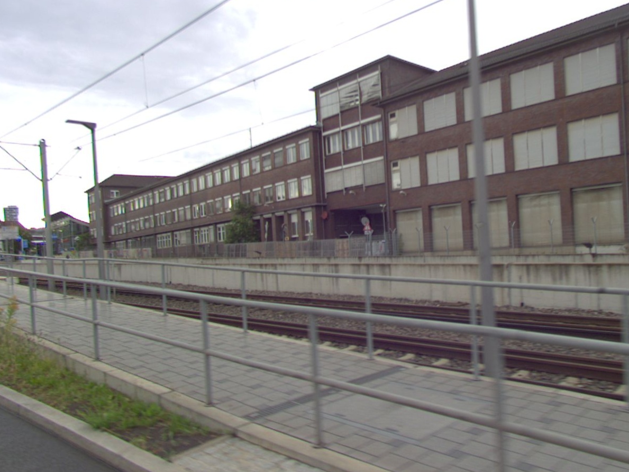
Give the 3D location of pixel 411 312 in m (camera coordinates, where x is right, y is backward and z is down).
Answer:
(2.54, -13.55, 1.95)

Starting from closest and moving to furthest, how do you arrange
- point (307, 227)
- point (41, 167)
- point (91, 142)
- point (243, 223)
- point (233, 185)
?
point (91, 142) → point (41, 167) → point (307, 227) → point (243, 223) → point (233, 185)

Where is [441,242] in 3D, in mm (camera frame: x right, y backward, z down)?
(10696, -43381, 520)

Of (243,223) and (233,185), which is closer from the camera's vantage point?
(243,223)

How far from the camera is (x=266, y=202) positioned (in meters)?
64.6

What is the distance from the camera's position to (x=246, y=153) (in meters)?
66.3

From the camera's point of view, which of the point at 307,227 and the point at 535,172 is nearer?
the point at 535,172

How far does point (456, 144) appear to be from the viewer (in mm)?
41633

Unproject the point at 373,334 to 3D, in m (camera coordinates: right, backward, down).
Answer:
(1.23, -10.71, 1.96)

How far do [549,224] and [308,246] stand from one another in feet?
75.5

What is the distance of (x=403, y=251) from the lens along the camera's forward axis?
4687cm

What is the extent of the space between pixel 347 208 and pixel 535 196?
67.9 feet

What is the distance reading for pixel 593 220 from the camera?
111ft

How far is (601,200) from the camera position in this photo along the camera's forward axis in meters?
33.4

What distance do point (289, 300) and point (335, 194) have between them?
1503 inches

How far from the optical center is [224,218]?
73.4 m

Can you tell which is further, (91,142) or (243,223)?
(243,223)

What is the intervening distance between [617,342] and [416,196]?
37.2 m

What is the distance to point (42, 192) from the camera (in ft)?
91.1

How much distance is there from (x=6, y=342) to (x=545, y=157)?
116ft

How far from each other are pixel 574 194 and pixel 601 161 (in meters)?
2.78

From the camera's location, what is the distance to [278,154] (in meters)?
61.8

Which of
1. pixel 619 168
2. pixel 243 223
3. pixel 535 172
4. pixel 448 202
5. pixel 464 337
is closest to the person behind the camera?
pixel 464 337
